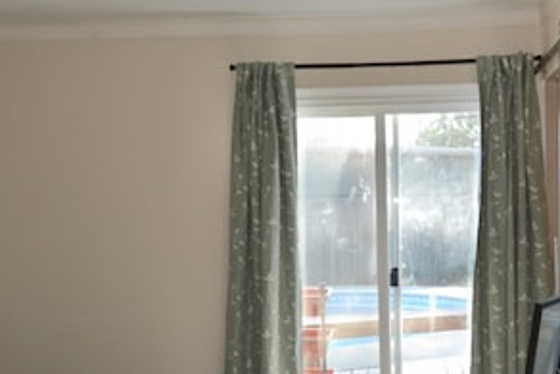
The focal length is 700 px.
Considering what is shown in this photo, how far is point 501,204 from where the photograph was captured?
3.50m

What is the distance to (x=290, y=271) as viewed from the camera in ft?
12.3

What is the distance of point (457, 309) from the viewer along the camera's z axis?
12.4 feet

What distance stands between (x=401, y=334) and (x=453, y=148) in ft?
3.53

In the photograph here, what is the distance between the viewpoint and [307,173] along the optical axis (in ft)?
13.0

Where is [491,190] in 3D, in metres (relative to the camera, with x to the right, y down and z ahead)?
(1.10, 0.02, 3.53)

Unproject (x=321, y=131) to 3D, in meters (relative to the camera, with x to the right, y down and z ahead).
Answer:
(0.24, -0.31, 3.96)

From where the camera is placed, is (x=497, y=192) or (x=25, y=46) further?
(x=25, y=46)

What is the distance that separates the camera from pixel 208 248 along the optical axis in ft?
12.9

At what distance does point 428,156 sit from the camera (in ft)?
12.6

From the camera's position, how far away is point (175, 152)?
156 inches

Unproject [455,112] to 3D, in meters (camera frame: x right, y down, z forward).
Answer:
(0.97, -0.41, 3.80)

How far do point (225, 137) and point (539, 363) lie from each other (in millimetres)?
2350

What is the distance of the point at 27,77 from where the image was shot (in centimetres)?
414

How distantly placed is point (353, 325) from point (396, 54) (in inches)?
59.5

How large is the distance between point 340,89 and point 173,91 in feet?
3.04

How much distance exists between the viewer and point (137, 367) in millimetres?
3972

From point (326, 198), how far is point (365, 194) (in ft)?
0.71

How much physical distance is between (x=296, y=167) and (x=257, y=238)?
43 cm
